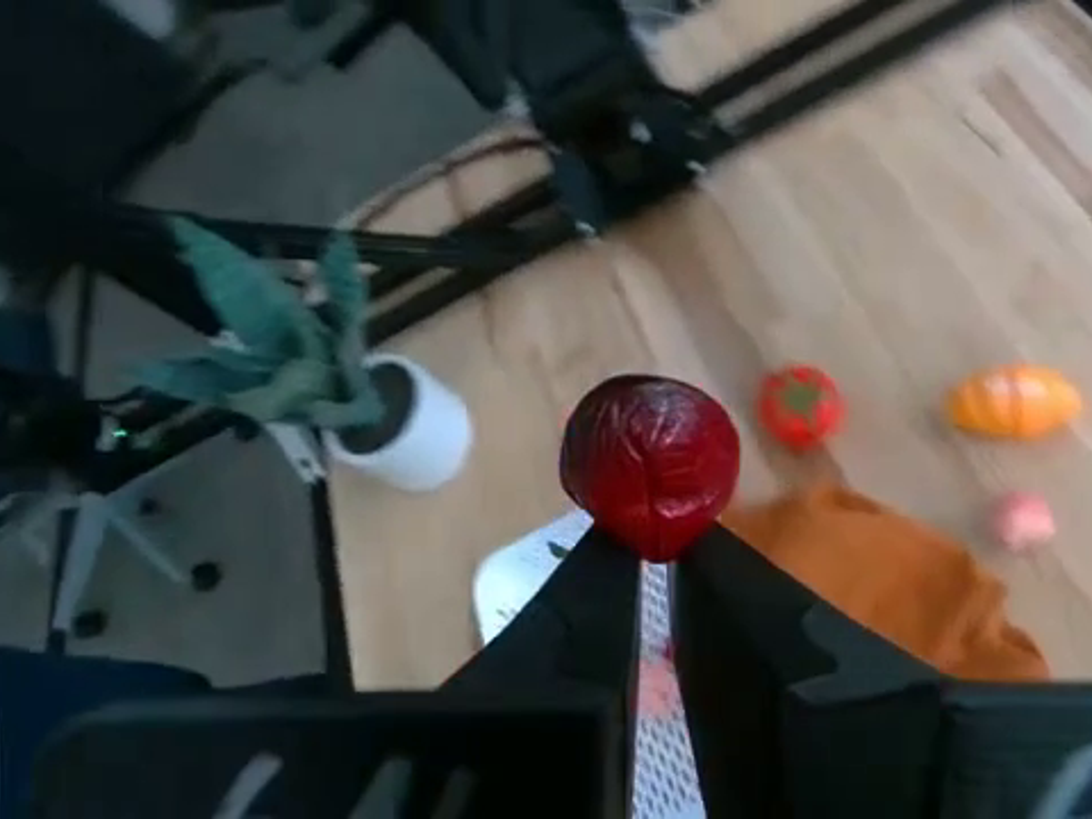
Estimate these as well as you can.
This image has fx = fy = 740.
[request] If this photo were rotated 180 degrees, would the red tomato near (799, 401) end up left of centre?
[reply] Yes.
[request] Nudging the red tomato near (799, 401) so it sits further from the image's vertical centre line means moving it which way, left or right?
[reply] Right.
